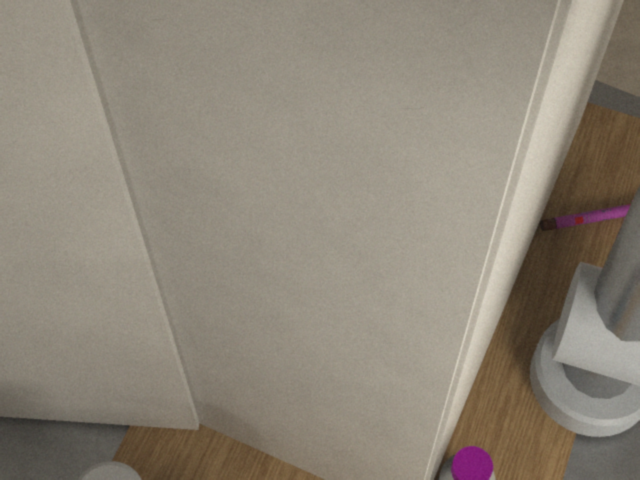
pixel (1,367) depth (from camera)	79 centimetres
pixel (467,468) depth (from camera)	76 centimetres
pixel (554,294) depth (from camera)	95 centimetres
